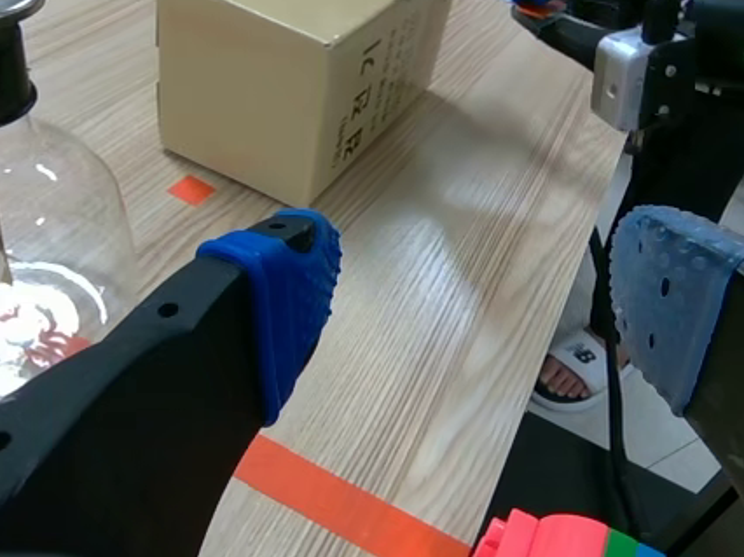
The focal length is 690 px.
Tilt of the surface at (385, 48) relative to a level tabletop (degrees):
90
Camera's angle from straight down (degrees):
44
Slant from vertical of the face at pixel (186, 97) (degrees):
1
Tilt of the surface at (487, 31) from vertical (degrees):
90
